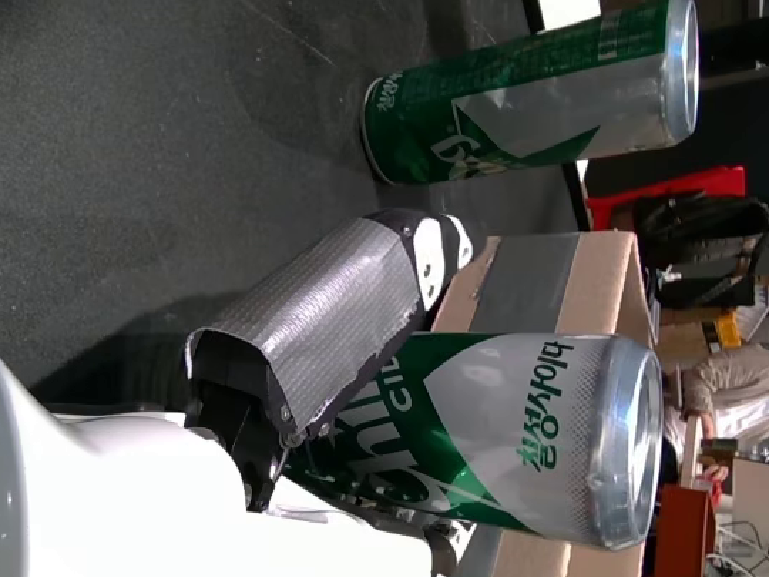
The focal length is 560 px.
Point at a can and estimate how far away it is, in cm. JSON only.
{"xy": [603, 86], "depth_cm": 19.6}
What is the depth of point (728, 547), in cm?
160.3
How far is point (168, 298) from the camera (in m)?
0.176
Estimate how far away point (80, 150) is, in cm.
15.2
